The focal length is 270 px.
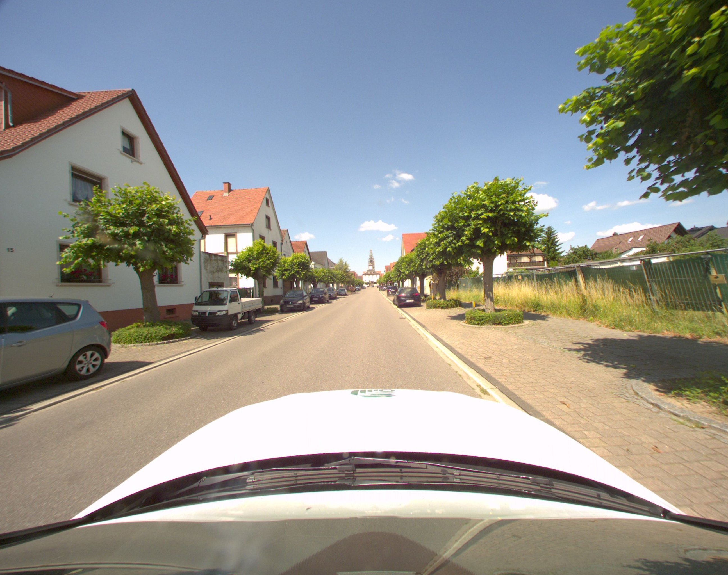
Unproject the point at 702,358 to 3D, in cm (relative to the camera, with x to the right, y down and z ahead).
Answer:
(557, 120, 456)

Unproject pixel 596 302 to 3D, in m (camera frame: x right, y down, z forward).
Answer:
(7.63, 0.54, 9.13)

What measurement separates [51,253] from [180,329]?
4949 mm

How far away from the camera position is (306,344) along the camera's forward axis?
744 centimetres

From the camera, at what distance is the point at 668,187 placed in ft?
10.2

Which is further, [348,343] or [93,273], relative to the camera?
[93,273]

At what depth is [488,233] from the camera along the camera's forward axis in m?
8.63

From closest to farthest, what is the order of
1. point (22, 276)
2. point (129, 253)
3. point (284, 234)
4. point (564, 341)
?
point (564, 341), point (129, 253), point (22, 276), point (284, 234)

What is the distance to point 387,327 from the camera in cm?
1025

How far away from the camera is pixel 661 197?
293 cm

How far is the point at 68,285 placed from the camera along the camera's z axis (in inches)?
373

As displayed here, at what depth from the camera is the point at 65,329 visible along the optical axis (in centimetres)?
485

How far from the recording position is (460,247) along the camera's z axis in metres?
9.85

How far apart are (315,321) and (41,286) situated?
916 centimetres

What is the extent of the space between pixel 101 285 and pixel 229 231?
47.9 feet

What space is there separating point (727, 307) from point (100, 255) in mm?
16147

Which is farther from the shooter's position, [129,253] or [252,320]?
[252,320]

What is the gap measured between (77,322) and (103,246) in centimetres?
407

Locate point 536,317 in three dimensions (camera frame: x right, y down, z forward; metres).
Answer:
(6.35, 1.19, 10.33)

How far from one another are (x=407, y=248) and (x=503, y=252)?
1876 inches

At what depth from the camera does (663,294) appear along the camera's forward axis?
7.67m

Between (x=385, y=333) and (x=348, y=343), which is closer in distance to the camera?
(x=348, y=343)

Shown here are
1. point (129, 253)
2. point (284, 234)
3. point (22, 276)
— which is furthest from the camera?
point (284, 234)
